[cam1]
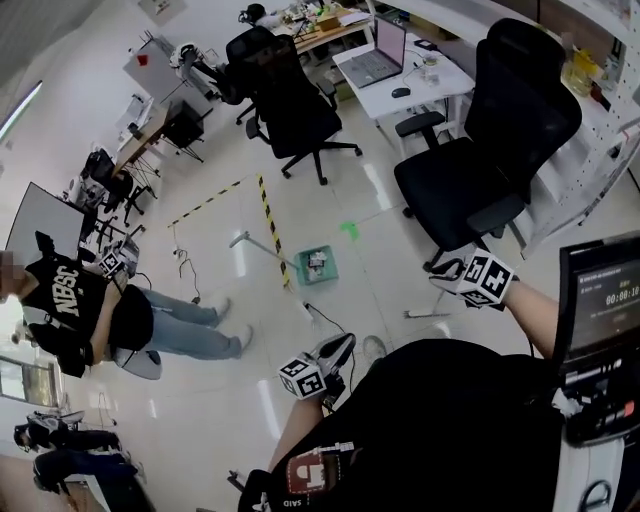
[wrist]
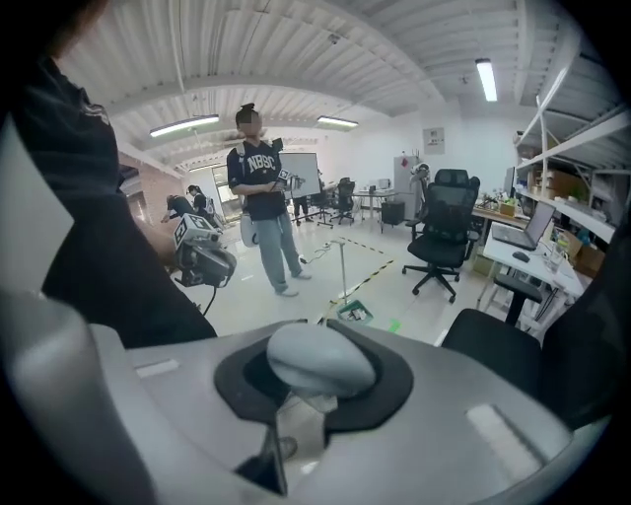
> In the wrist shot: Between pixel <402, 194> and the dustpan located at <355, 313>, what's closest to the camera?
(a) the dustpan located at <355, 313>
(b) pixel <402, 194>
a
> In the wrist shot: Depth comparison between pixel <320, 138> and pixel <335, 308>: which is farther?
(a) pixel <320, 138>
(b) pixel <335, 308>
a
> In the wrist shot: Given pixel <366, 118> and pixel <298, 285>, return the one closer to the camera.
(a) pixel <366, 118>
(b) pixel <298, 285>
b
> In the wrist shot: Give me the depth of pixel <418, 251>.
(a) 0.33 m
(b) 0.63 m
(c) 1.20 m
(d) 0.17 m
c
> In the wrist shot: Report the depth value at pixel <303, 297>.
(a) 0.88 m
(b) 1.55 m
b
